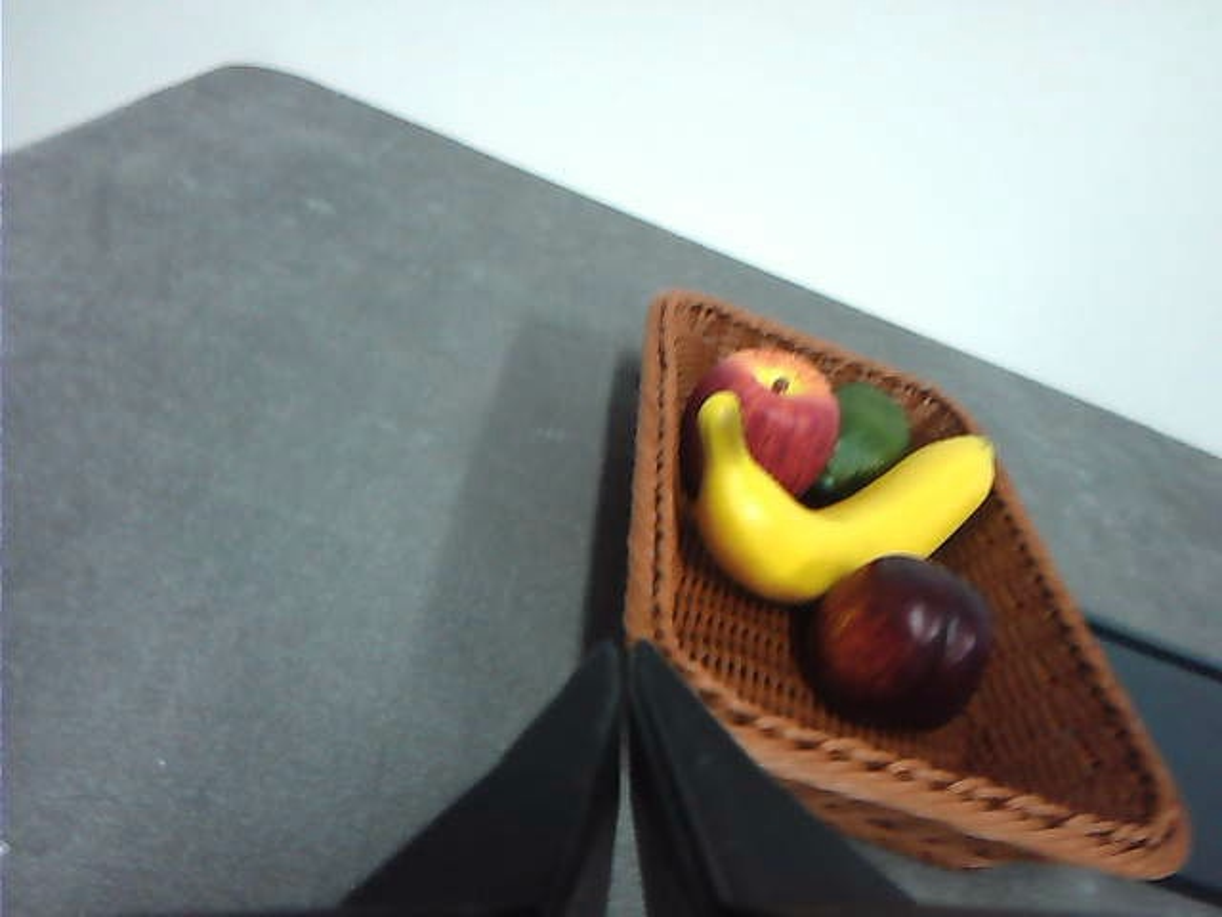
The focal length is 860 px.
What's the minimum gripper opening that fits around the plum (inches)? 2.6 inches.
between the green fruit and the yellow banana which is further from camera The green fruit.
